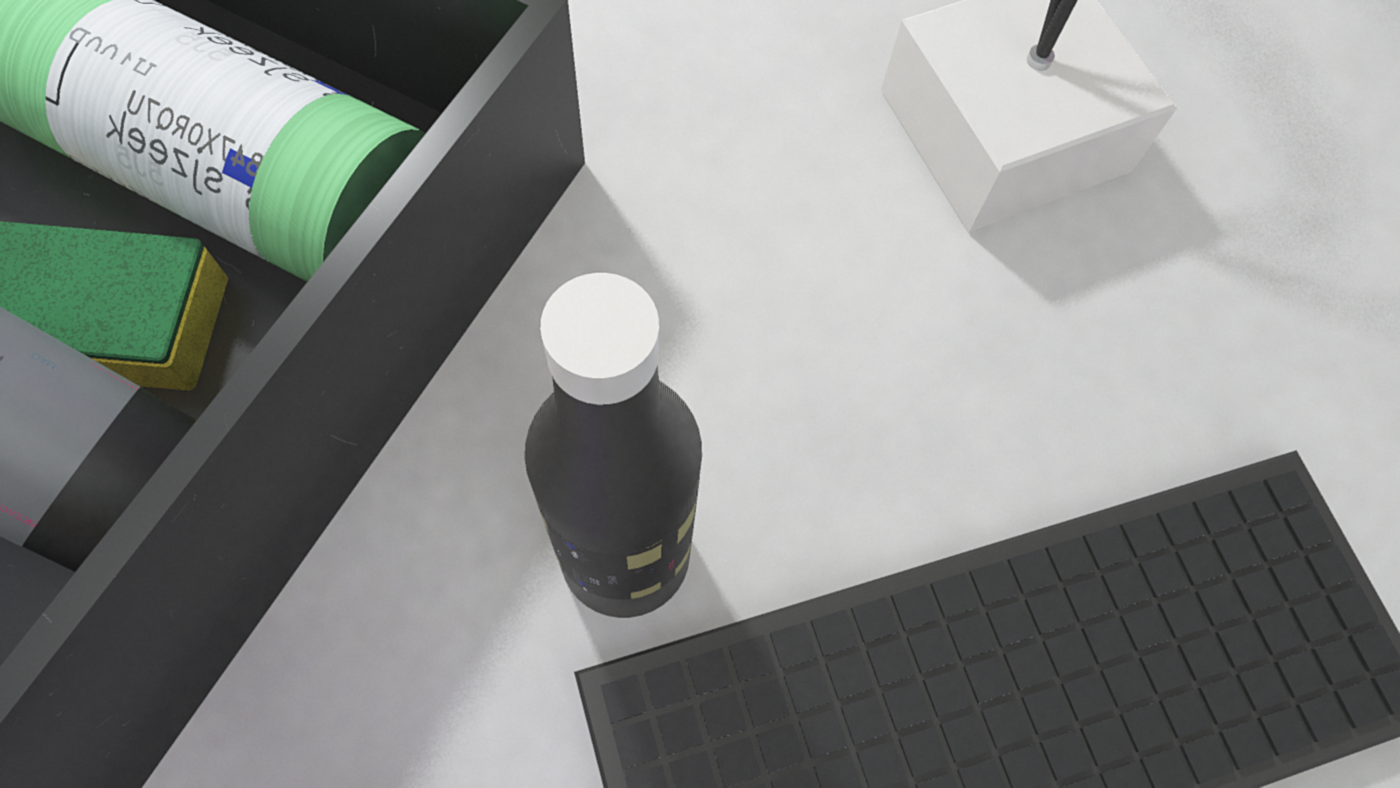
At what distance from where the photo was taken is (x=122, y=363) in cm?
46.6

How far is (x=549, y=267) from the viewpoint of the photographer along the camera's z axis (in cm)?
53.0

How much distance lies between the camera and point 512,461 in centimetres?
48.8

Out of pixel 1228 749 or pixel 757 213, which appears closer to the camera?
pixel 1228 749

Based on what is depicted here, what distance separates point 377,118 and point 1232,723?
18.12 inches

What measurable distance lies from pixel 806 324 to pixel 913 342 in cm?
5.5

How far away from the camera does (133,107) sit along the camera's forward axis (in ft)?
1.500

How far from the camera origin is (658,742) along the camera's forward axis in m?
0.427

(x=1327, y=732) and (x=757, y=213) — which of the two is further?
(x=757, y=213)

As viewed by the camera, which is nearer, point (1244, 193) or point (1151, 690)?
point (1151, 690)

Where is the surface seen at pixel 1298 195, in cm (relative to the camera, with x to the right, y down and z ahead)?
(33.1, -11.0, 56.7)

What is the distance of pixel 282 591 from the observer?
46.0 cm

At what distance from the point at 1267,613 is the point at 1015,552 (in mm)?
114

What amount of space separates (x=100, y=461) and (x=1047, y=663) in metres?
0.395

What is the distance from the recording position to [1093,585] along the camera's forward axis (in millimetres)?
458

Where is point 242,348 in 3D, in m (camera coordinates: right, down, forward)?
(-0.224, -0.022, 0.502)

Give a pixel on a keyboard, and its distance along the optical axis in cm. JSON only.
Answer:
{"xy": [1038, 661], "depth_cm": 44.4}

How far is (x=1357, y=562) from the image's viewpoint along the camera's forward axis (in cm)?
47.0
